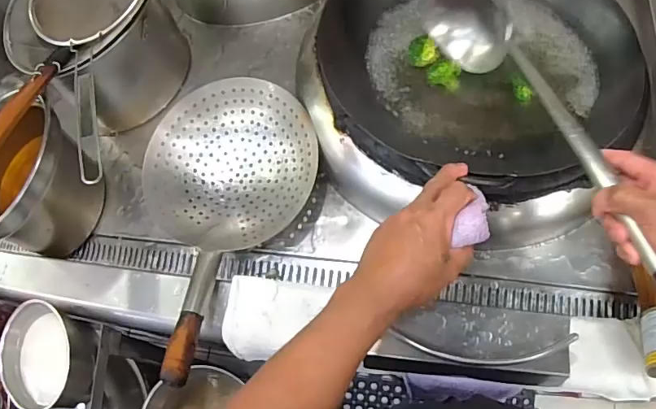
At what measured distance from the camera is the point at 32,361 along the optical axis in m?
0.641

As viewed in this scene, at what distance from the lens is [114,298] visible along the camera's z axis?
0.670 m

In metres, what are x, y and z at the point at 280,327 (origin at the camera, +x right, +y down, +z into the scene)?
(-0.063, 0.152, 0.620)

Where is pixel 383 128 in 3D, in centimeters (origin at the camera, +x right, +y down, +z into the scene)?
(6.9, -9.8, 64.0)

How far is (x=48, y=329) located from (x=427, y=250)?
0.569m

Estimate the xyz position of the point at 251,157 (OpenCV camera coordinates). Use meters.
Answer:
(-0.117, -0.073, 0.753)

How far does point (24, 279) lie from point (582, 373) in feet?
2.859

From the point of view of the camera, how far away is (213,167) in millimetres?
758

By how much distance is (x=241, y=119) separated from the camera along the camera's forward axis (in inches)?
29.57

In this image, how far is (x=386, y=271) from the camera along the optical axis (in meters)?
0.423

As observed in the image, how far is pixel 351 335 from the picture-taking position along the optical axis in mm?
391

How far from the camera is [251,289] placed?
25.10 inches

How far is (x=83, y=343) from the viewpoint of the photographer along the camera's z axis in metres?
0.670

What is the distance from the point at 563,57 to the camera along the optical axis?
659 millimetres
